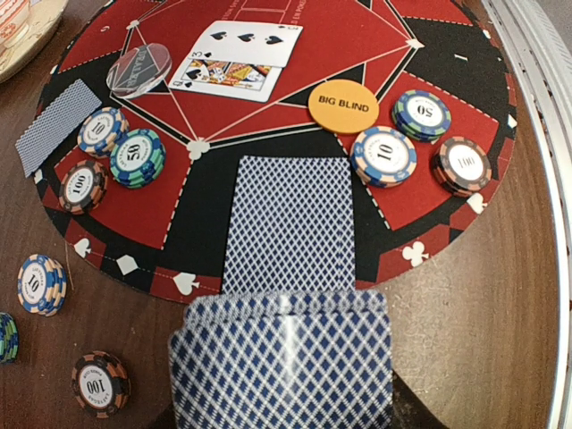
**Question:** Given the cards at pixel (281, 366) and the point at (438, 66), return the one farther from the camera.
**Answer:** The point at (438, 66) is deeper.

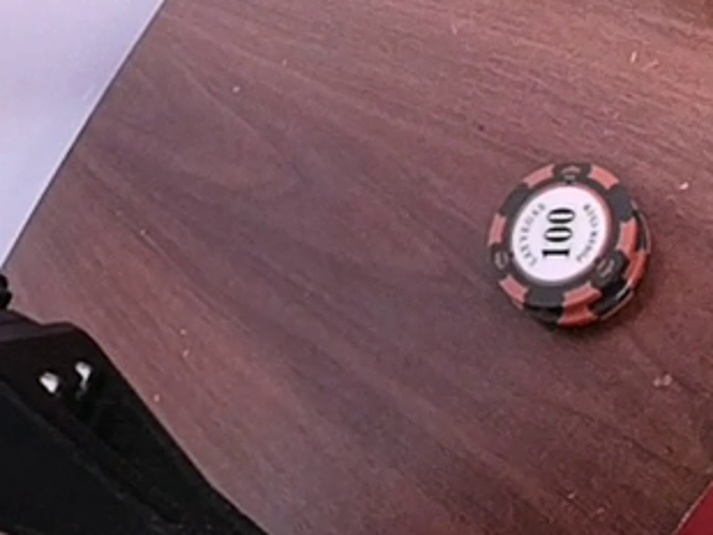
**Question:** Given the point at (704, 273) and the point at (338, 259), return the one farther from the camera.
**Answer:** The point at (338, 259) is deeper.

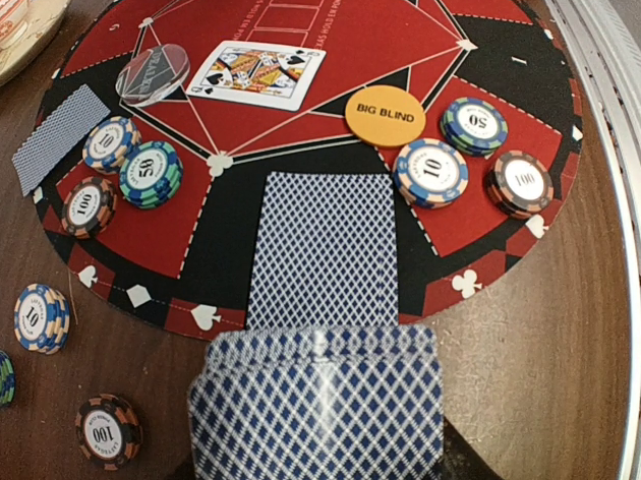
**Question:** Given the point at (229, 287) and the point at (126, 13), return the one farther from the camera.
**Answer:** The point at (126, 13) is deeper.

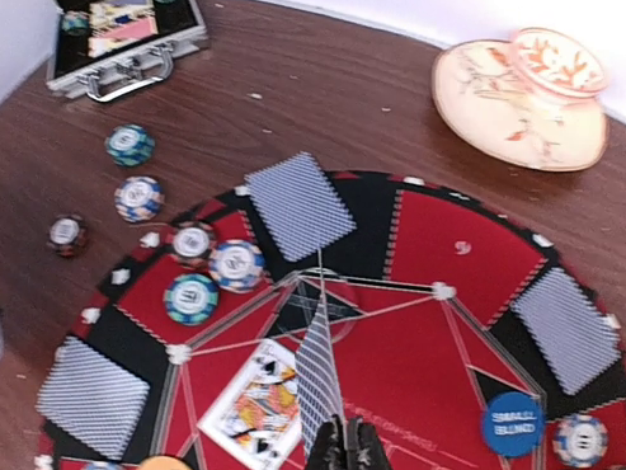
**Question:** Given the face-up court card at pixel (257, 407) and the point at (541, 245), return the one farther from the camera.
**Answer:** The point at (541, 245) is deeper.

